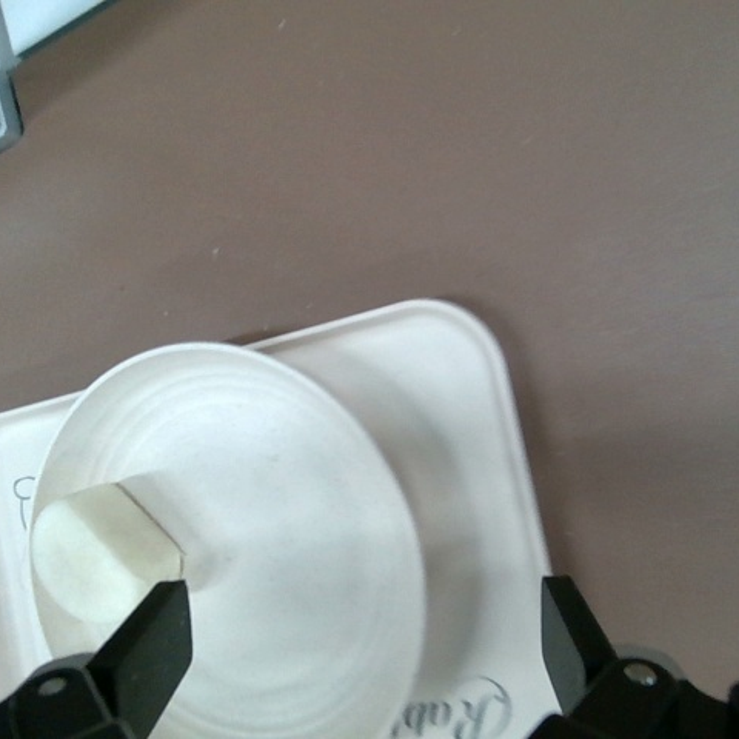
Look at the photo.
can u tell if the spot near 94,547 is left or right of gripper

Left

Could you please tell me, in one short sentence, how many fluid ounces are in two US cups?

Two US cups hold 16 US fluid ounces.

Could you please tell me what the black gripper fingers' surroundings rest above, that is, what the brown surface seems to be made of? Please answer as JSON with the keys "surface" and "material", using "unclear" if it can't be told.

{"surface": "brown tabletop", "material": "unclear"}

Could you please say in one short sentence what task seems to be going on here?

A gripper seems to be handling or about to handle the pale items stacked on the table.

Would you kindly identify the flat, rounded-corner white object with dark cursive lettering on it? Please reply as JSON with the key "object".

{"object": "tray"}

